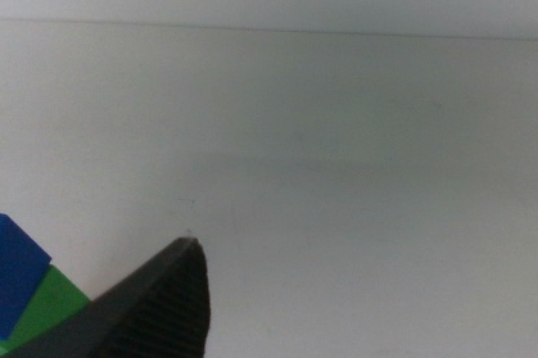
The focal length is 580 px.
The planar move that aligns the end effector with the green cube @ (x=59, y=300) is 17.7 centimeters to the left and 14.0 centimeters down.
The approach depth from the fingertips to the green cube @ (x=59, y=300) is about 18.2 centimeters.
